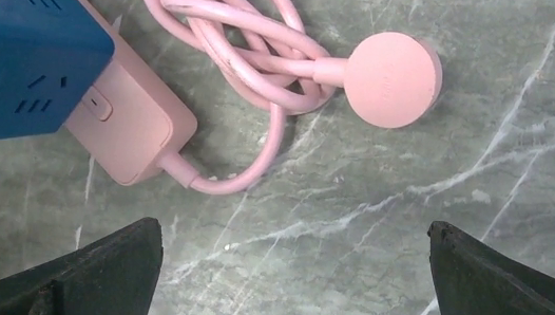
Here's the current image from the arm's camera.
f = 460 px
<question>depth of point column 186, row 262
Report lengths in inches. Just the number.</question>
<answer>9.6</answer>
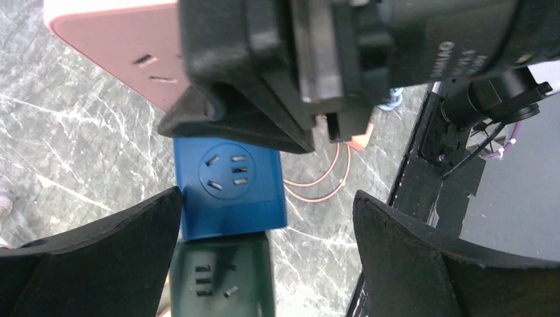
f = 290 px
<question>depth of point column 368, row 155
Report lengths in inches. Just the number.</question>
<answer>17.0</answer>
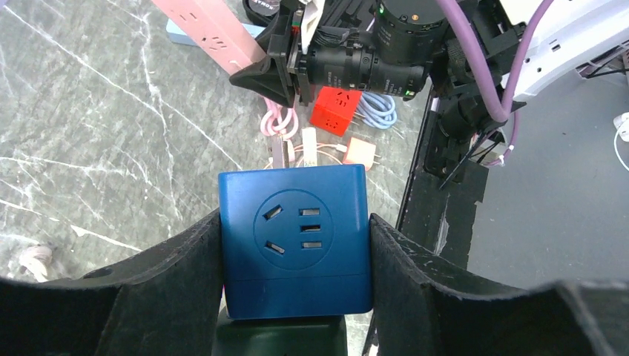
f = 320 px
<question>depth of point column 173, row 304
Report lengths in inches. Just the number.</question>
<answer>3.3</answer>
